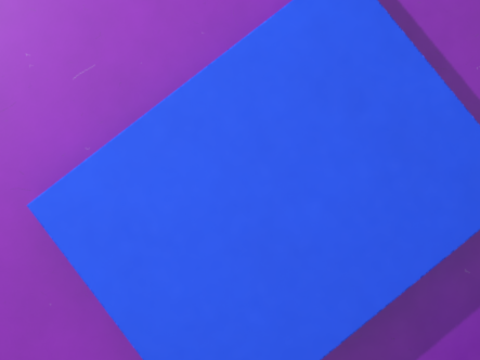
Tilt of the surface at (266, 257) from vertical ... 90 degrees
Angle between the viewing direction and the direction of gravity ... 2 degrees
